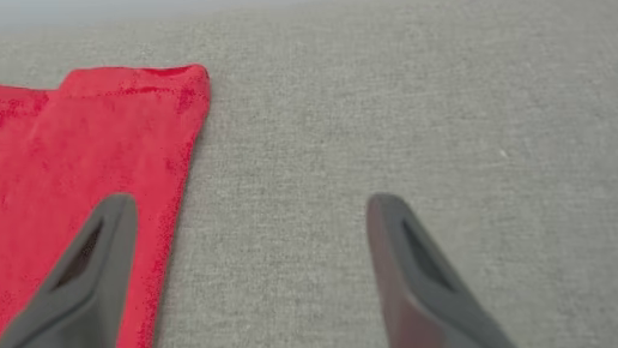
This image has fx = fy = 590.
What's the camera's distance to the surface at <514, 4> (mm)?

333 mm.

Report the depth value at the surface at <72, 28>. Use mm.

361 mm.

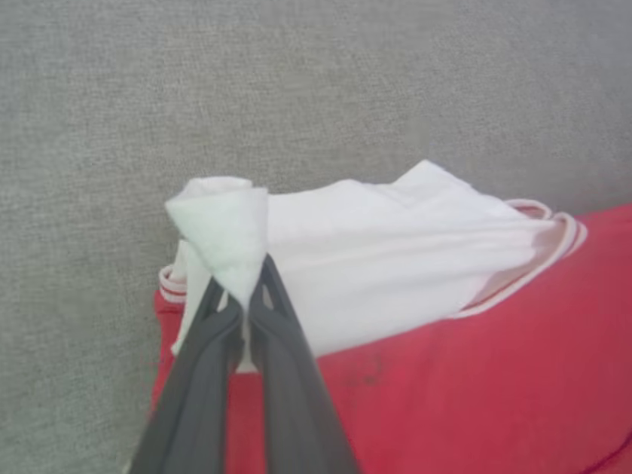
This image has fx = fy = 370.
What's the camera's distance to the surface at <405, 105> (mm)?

228 mm.

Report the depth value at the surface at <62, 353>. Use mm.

131 mm.

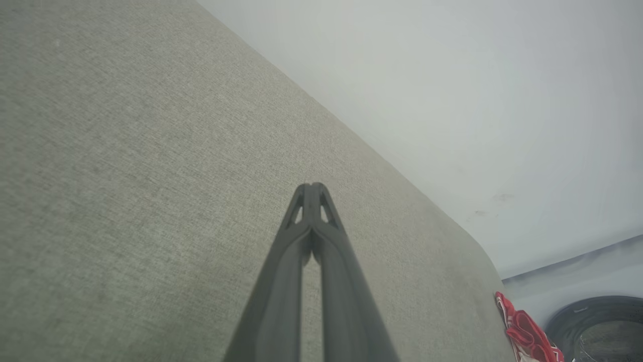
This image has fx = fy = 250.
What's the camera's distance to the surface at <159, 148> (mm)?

176 mm.

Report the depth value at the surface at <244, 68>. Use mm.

327 mm.

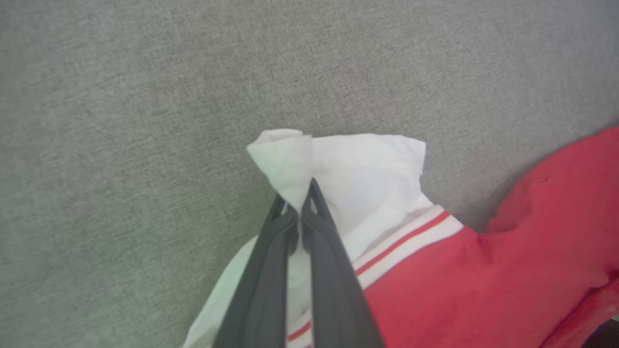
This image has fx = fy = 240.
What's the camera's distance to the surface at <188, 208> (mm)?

116 mm.

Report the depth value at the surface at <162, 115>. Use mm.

114 mm.

